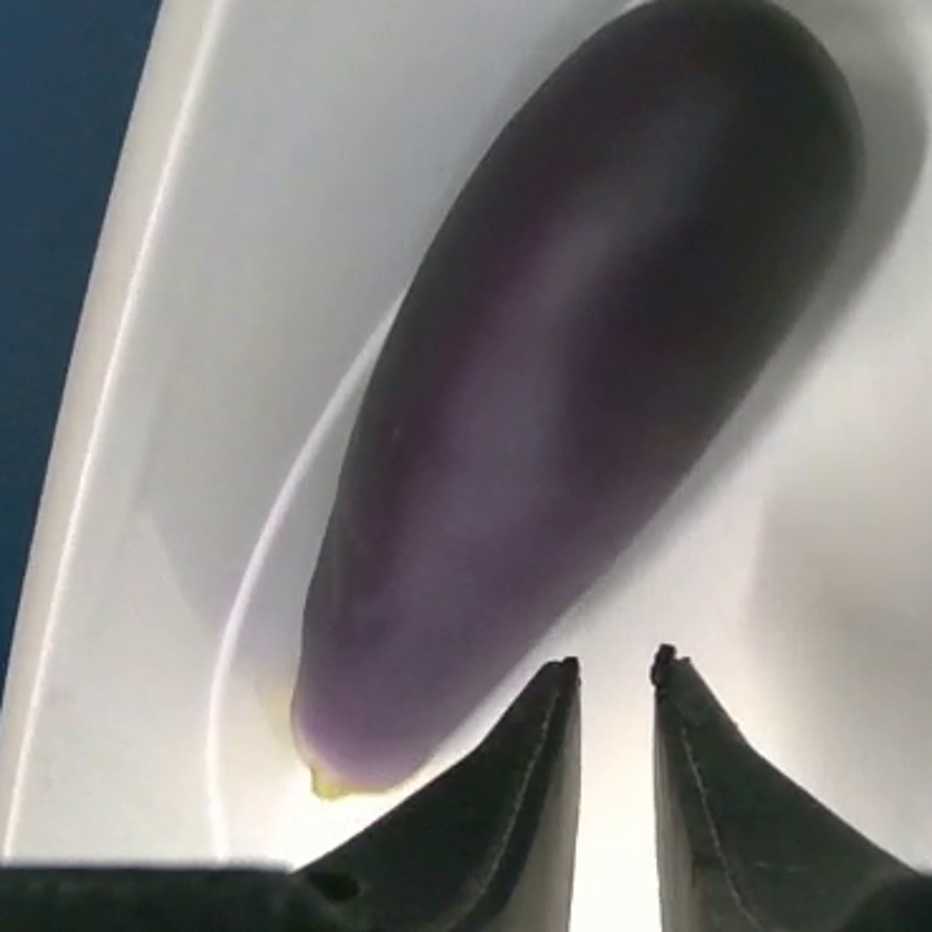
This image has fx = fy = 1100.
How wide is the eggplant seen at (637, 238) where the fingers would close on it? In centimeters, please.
around 5.0 centimeters
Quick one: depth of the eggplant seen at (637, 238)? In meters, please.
around 0.141 meters
